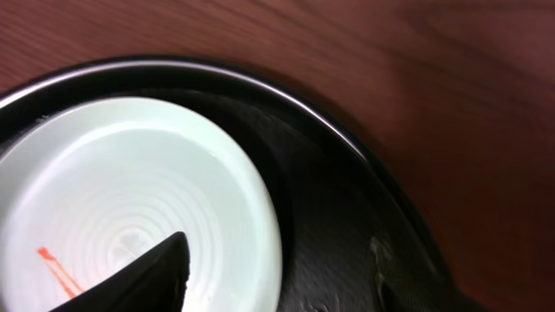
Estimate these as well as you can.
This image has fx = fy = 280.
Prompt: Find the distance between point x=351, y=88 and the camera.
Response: I'd estimate 18.9cm.

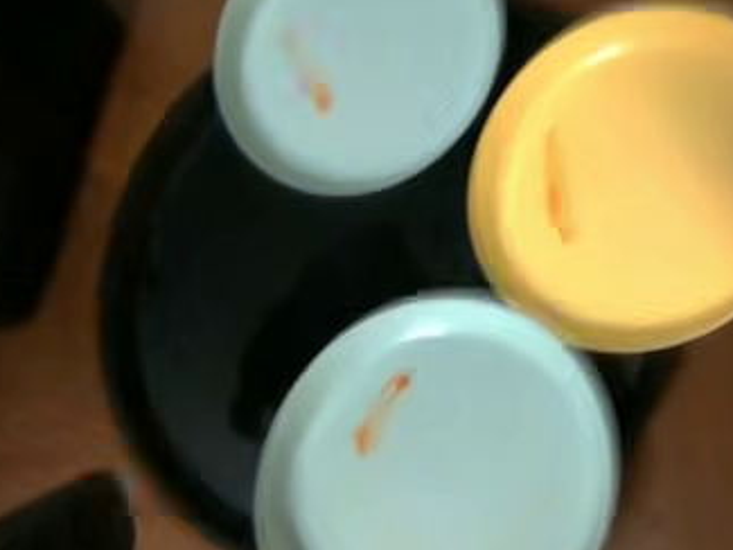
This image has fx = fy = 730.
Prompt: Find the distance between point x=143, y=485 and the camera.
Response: I'd estimate 46.1cm.

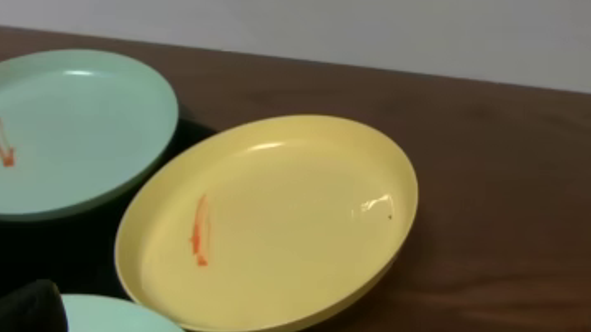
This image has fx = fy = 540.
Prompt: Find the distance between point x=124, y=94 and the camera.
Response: I'd estimate 45.4cm.

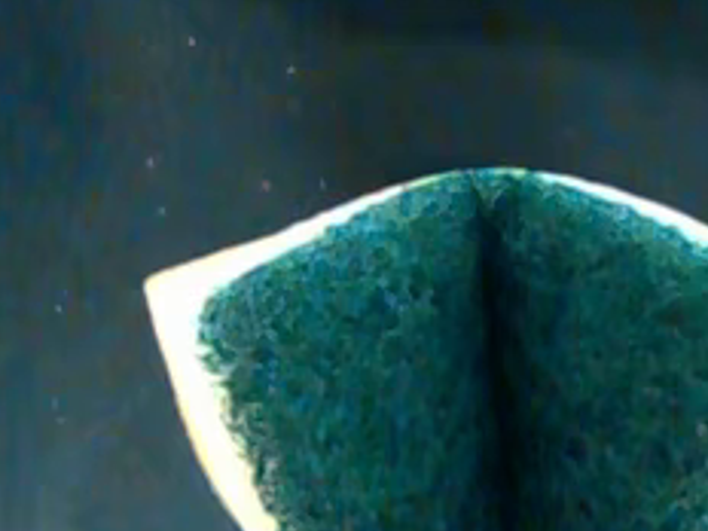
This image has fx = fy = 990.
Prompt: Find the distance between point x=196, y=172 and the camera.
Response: I'd estimate 21.9cm.

